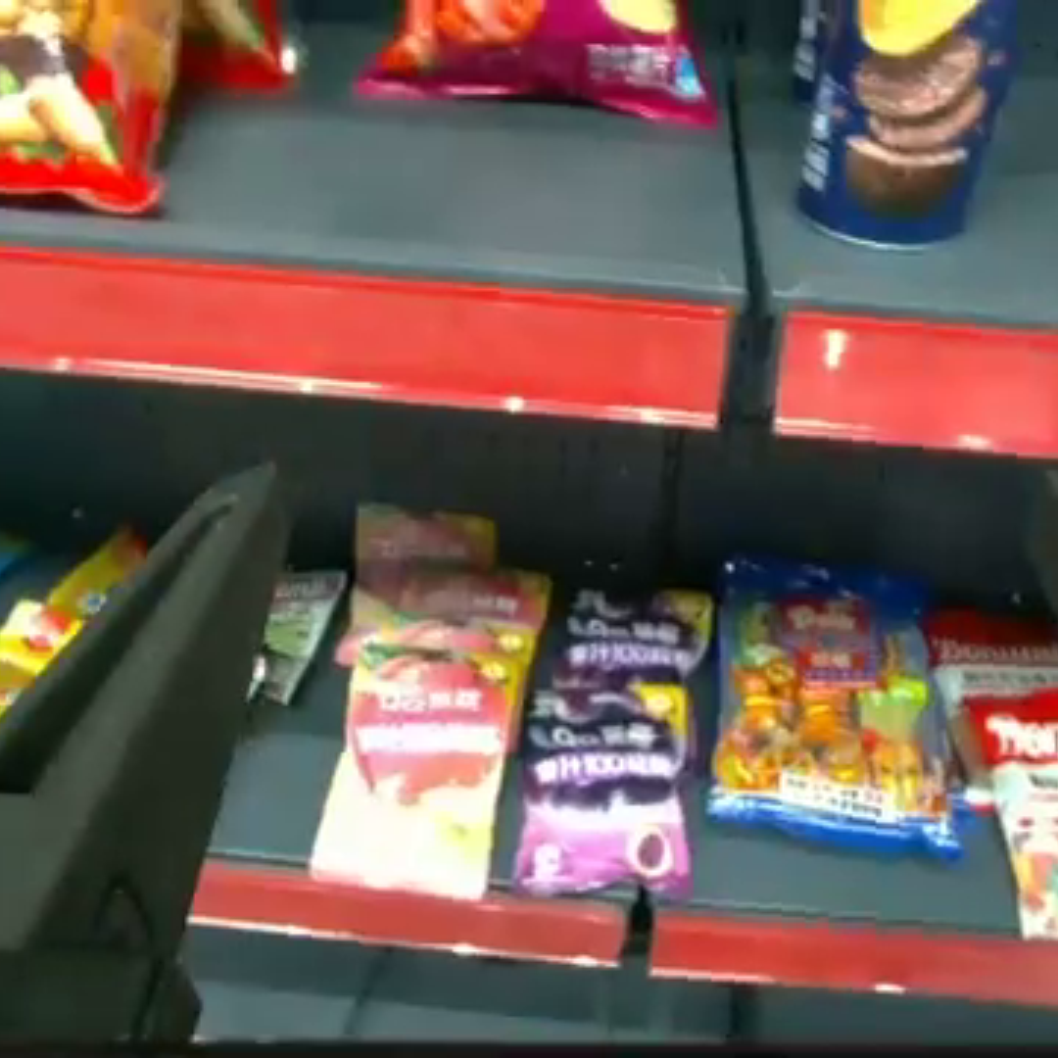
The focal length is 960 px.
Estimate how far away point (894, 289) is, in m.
0.313
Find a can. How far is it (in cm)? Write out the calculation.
Position in the image: (918, 54)
Edges: (813, 105), (990, 130)
Size in pixels = sqrt((990 - 813)^2 + (130 - 105)^2) = 179 px
Physical size: about 6.2 cm
Distance = focal length * physical size / size in pixels = 960 * 6.2 / 179 = 33.3 cm
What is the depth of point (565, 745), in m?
0.657
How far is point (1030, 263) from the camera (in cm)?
33.4
